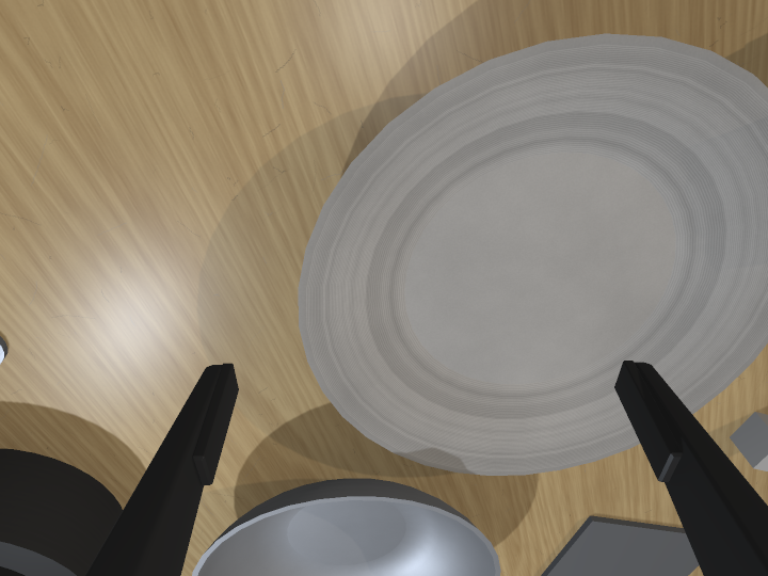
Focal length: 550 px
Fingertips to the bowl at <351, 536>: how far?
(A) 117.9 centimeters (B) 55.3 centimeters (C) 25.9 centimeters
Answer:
C
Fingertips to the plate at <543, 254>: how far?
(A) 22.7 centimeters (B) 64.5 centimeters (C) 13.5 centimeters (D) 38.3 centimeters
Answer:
C
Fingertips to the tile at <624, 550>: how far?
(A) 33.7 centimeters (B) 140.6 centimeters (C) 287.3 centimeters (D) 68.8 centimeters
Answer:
A
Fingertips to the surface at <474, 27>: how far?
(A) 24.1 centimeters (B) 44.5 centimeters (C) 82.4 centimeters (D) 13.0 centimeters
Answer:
D
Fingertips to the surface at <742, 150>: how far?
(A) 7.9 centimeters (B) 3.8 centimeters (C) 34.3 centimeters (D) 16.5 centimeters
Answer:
D
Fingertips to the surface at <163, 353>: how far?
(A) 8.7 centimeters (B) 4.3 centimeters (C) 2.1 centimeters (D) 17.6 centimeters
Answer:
D
